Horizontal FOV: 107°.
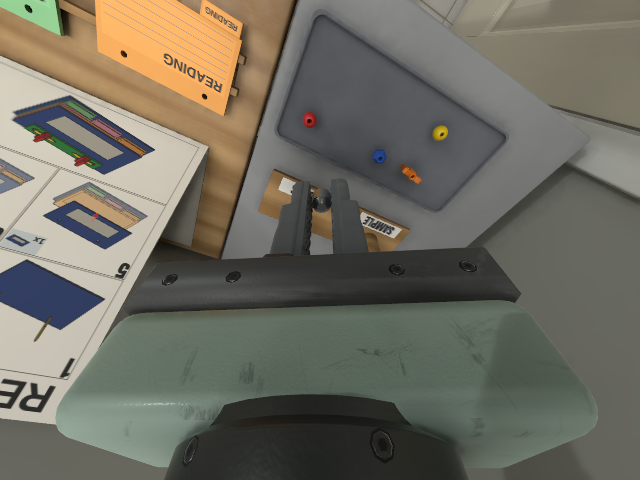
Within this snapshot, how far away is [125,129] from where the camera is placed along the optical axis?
0.900 feet

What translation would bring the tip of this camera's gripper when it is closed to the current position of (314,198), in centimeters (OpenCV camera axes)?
(-0.4, 0.5, -0.8)

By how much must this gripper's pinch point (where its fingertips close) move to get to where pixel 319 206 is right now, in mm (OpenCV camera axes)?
(-1, 10, -8)

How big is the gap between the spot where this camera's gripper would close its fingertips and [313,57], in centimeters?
16.3

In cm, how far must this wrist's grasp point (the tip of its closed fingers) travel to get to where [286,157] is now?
16.2

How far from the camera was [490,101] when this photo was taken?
25.8 cm

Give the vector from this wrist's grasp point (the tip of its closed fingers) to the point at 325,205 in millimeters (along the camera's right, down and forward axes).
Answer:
(3, 10, -9)

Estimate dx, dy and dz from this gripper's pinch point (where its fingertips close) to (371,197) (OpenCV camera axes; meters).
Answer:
(0.071, -0.028, 0.173)

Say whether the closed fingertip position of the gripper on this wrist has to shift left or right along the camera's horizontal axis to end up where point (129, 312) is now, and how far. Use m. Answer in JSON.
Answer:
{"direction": "left", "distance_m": 0.056}

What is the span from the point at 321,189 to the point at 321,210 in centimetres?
1.5

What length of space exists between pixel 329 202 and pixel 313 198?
0.036 feet

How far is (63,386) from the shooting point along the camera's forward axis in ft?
0.651

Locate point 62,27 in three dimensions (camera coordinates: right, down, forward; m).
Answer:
(-0.251, -0.207, 0.231)

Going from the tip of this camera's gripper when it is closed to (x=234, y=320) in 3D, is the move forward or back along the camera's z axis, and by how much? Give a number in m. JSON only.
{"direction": "back", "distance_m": 0.099}

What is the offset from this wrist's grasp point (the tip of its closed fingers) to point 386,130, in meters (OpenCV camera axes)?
(0.076, -0.095, 0.113)

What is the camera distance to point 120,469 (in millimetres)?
228

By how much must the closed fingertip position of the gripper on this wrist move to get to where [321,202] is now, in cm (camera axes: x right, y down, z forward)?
(0.0, 0.8, -1.0)

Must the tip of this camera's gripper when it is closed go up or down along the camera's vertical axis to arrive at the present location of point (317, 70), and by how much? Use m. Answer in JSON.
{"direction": "up", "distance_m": 0.139}

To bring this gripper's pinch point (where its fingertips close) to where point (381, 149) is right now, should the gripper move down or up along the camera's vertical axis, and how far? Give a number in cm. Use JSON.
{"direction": "up", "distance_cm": 7.6}
